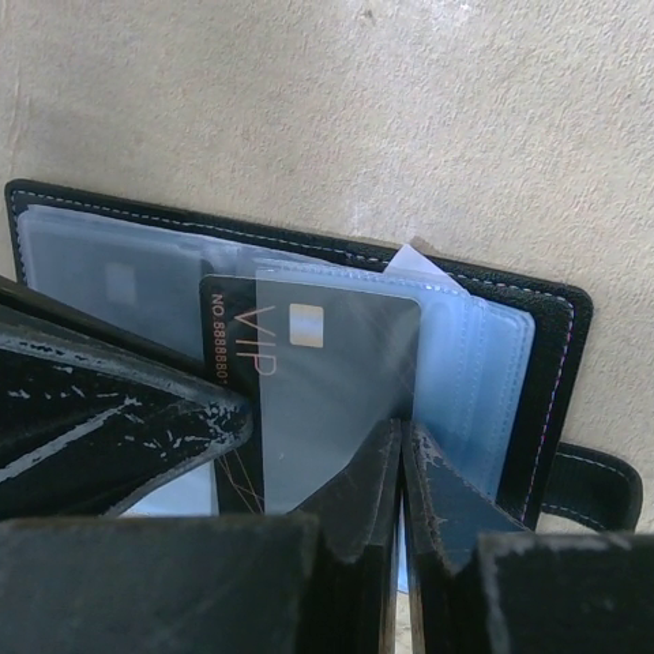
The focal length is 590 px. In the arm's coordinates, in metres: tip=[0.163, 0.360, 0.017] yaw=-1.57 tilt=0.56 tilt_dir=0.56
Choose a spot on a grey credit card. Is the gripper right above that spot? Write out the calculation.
Grey credit card: at (312, 346)
Going straight down, the gripper lands at: (414, 422)
Gap right in the picture ≈ -0.024 m
Gap up in the picture ≈ 0.023 m
Picture right, in the arm's axes = (cos(yaw), sin(yaw)) = (cos(-1.57), sin(-1.57)) = (0.001, -1.000)
Picture up, in the arm's axes = (-sin(yaw), cos(yaw)) = (1.000, 0.001)
Move = gap right * picture right + gap up * picture up = -0.024 * (0.001, -1.000) + 0.023 * (1.000, 0.001) = (0.023, 0.024) m
Target = tip + move = (0.163, 0.360) + (0.023, 0.024) = (0.186, 0.384) m
Length of the move = sqrt(0.023^2 + 0.024^2) = 0.033 m
Lined up (within 0.02 m)? 0.033 >= 0.02, so no
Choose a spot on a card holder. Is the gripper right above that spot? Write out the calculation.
Card holder: at (557, 305)
Going straight down, the gripper lands at: (414, 422)
Gap right in the picture ≈ 0.034 m
Gap up in the picture ≈ 0.038 m
Picture right, in the arm's axes = (cos(yaw), sin(yaw)) = (cos(-1.57), sin(-1.57)) = (0.001, -1.000)
Picture up, in the arm's axes = (-sin(yaw), cos(yaw)) = (1.000, 0.001)
Move = gap right * picture right + gap up * picture up = 0.034 * (0.001, -1.000) + 0.038 * (1.000, 0.001) = (0.038, -0.034) m
Target = tip + move = (0.163, 0.360) + (0.038, -0.034) = (0.201, 0.326) m
Length of the move = sqrt(0.038^2 + (-0.034)^2) = 0.051 m
Lined up (within 0.02 m)? 0.051 >= 0.02, so no
